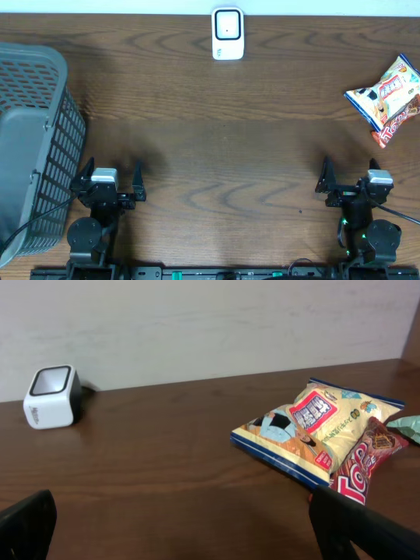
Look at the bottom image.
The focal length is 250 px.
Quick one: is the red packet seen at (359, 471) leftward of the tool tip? No.
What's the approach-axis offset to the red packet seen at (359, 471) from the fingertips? Something like 16.5 cm.
